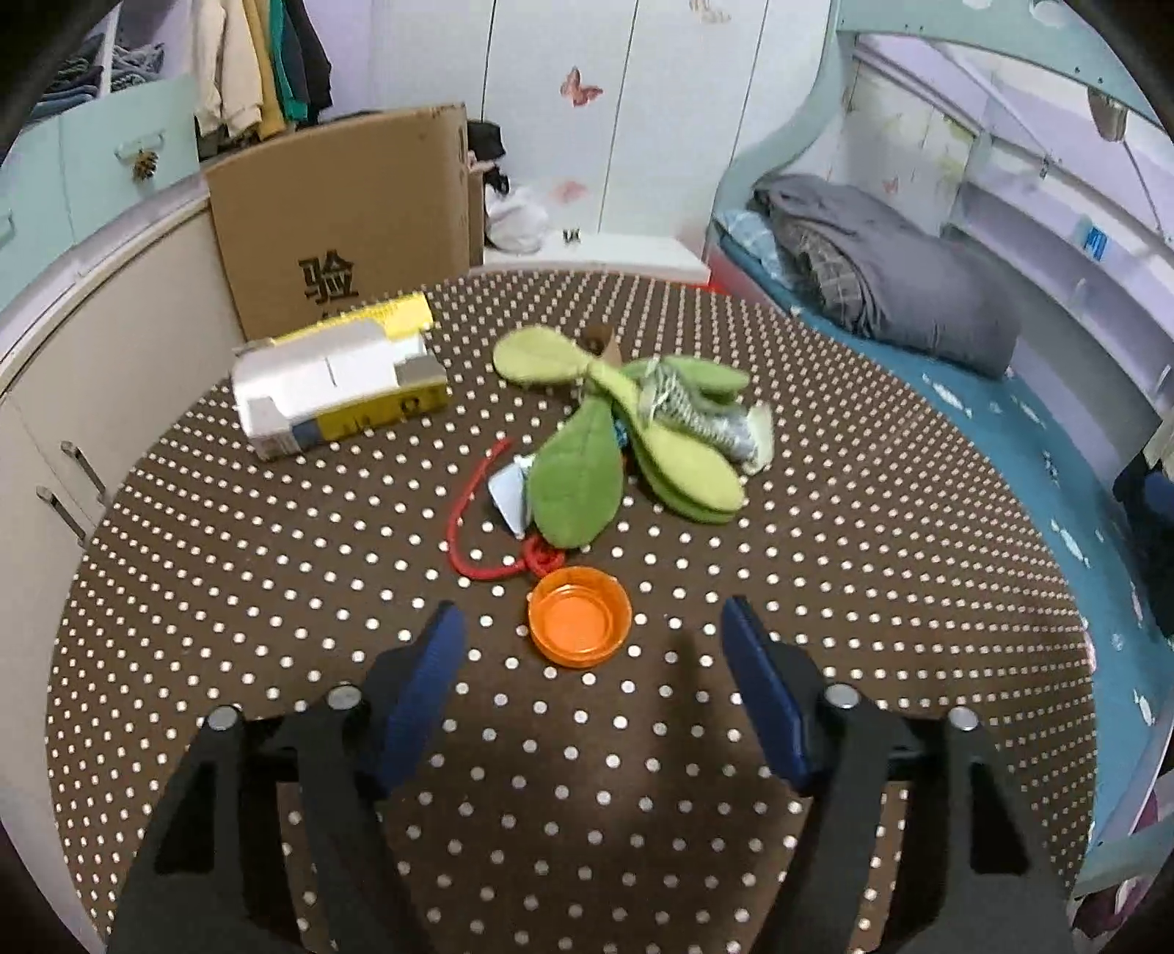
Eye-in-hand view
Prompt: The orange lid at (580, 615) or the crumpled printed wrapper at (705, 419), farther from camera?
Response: crumpled printed wrapper

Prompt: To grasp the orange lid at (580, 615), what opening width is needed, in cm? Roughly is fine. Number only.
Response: 3

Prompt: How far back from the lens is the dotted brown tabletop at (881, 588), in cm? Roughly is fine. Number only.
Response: 16

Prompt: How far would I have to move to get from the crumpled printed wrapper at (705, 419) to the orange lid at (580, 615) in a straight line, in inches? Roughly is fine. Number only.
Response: 4

